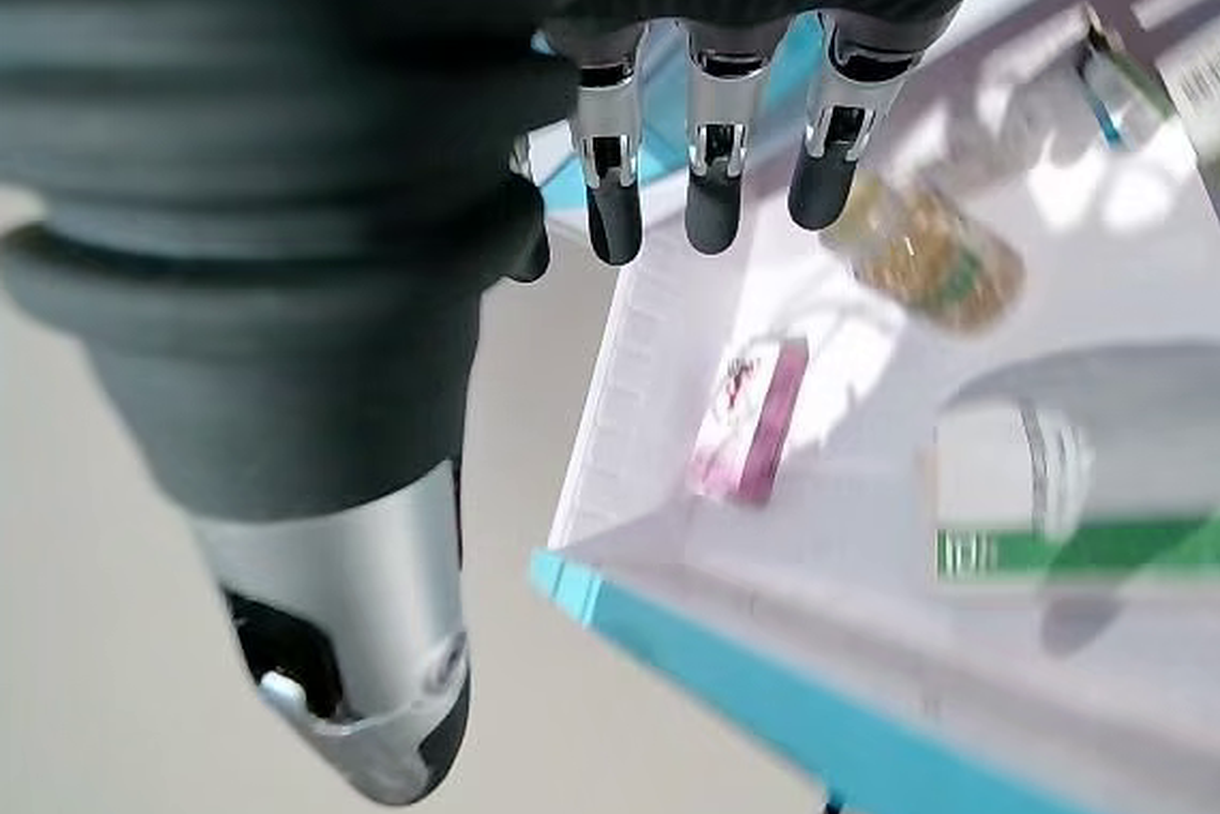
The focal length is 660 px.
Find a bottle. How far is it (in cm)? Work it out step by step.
Pixel: (910, 247)
Endpoints: (898, 301), (953, 207)
Span in the image = √((953 − 898)² + (301 − 207)²) = 109 px
Physical span ≈ 5.0 cm
Depth = focal length × physical span / span in the image = 660 × 5.0 / 109 = 30.3 cm
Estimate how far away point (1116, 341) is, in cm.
27.7
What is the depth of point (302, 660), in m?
0.070
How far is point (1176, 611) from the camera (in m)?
0.221
